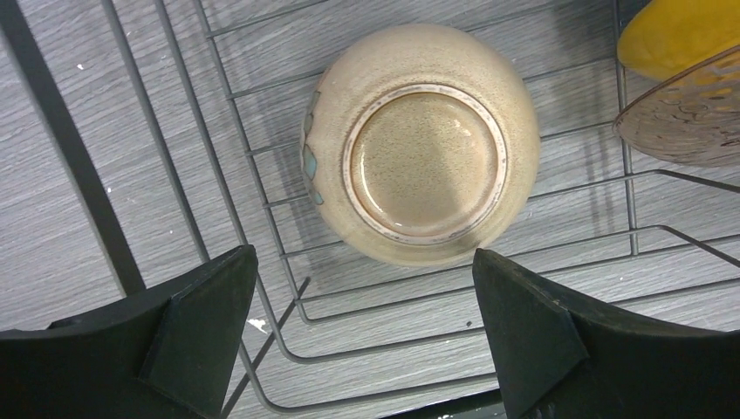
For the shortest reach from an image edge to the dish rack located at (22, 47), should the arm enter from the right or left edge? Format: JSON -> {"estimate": "left"}
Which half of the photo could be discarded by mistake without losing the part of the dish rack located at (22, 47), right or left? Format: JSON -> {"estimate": "right"}
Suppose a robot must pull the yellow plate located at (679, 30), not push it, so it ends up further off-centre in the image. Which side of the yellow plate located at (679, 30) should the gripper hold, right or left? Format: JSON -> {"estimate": "right"}
